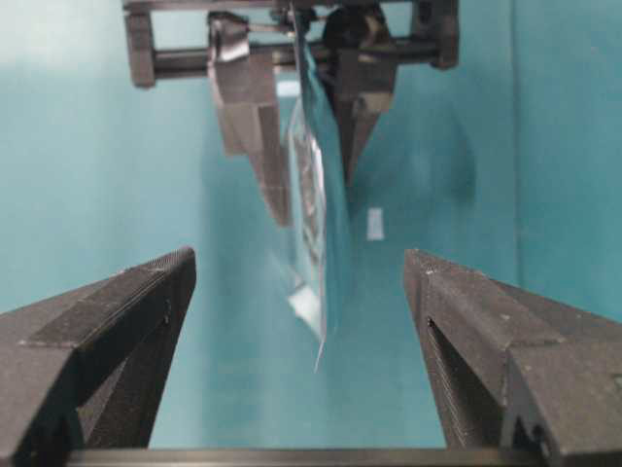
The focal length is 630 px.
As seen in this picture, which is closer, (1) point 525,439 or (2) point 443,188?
(1) point 525,439

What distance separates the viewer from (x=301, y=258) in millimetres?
262

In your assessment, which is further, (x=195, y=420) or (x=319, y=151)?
(x=195, y=420)

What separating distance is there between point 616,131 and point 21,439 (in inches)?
15.77

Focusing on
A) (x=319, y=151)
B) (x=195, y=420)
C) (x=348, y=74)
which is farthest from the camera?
(x=195, y=420)

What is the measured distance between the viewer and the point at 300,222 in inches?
9.66

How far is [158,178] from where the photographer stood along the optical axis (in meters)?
0.37

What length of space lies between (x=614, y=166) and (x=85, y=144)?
1.054 ft

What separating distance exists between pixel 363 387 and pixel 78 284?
175 mm

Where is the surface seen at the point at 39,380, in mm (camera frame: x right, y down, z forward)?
(-35, 18, 83)

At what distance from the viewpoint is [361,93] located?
0.943 feet

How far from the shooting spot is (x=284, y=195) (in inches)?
12.42

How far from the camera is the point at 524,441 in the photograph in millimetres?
87

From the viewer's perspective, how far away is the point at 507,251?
1.258ft

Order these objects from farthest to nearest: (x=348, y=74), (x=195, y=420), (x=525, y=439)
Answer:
(x=195, y=420)
(x=348, y=74)
(x=525, y=439)

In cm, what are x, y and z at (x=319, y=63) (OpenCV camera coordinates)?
(0.6, -8.2, 29.1)

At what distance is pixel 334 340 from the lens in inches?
14.61

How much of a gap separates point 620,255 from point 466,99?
135mm

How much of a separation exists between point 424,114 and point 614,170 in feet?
0.41

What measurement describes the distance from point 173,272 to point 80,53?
0.925 feet

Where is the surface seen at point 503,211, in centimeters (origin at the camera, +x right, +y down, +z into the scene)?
(12.0, -1.9, 38.5)

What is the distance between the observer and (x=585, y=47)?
0.40 m

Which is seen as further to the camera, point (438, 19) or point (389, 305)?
point (389, 305)
